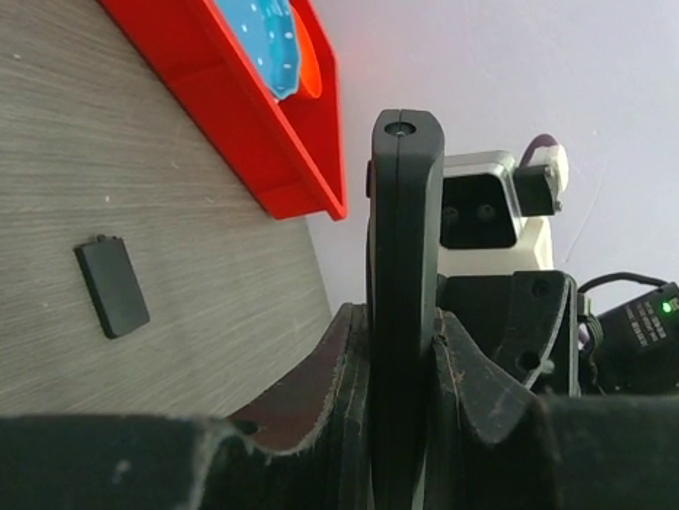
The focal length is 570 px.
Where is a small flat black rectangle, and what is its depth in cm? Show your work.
Location: (111, 284)
Edge pixels: (94, 236), (130, 333)
Apparent span = √((130 − 94)² + (333 − 236)²) = 103 px
Real span ≈ 6.1 cm
Distance from the camera = focal length × real span / apparent span = 570 × 6.1 / 103 = 33.8 cm
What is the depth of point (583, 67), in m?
0.717
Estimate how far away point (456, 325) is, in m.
0.126
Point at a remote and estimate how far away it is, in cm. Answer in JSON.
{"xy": [404, 193], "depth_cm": 9.5}
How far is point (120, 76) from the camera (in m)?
0.402
